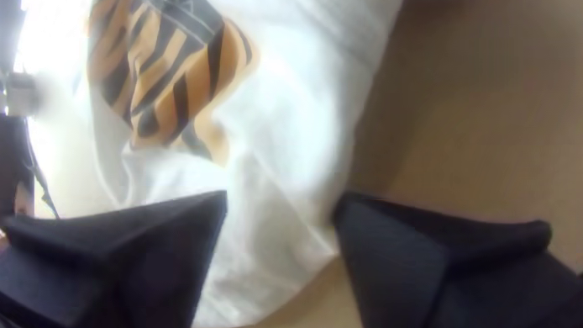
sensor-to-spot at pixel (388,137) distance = 6 inches
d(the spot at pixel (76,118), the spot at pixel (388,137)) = 13 inches
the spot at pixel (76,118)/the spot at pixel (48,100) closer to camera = the spot at pixel (76,118)
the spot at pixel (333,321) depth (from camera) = 7 inches
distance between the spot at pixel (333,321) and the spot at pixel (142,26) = 10 inches
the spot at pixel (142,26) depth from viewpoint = 7 inches
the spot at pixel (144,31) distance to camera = 7 inches
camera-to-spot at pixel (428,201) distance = 6 inches
